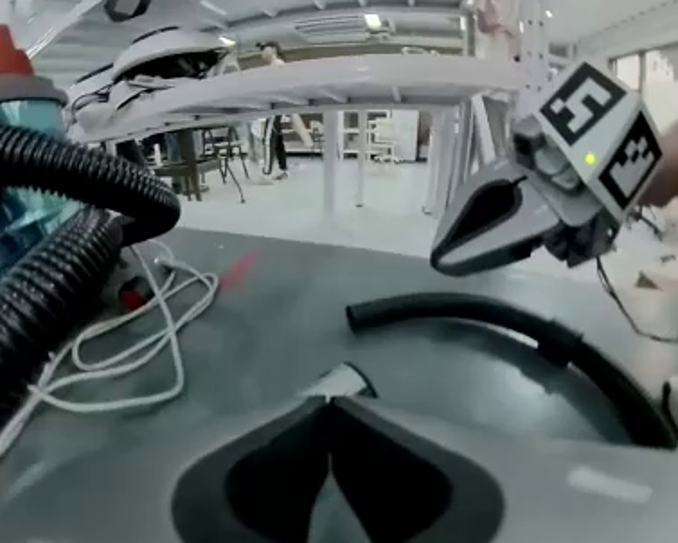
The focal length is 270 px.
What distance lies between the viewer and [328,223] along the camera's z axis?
106.8 cm

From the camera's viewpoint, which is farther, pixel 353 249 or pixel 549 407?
pixel 353 249

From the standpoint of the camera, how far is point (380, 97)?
3.063 ft

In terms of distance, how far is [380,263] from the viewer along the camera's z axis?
49.3 centimetres

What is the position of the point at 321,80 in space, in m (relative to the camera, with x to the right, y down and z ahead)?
(-0.029, -0.358, 0.439)

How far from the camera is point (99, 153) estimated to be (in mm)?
126

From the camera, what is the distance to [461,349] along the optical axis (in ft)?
1.029

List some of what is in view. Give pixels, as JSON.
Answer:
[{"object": "white cord", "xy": [128, 340]}]

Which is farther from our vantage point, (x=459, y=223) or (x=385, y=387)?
(x=385, y=387)

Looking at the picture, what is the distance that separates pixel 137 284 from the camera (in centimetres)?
33.0

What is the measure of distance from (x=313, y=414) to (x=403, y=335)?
0.260 m

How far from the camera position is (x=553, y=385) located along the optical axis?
26.0cm

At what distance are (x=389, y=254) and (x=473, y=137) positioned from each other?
693 mm

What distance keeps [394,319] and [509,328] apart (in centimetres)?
15.3

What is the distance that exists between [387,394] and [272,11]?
4.222ft

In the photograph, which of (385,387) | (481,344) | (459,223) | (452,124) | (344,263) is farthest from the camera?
(452,124)

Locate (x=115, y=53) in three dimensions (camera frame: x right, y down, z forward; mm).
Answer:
(-998, -994, 780)

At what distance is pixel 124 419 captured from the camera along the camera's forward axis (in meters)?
0.199
